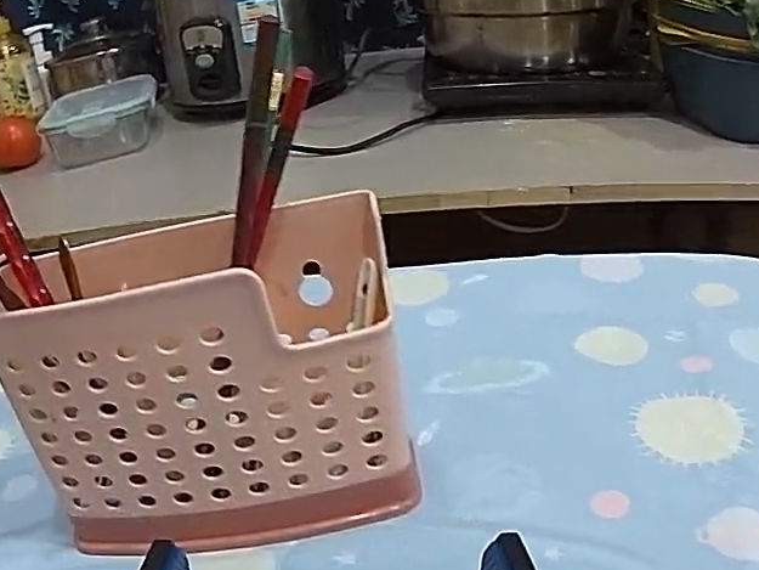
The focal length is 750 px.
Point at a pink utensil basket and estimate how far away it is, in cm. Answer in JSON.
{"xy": [205, 404], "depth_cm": 32.2}
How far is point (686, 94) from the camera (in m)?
0.69
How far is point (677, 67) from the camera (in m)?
0.69
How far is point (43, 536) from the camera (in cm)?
39.2
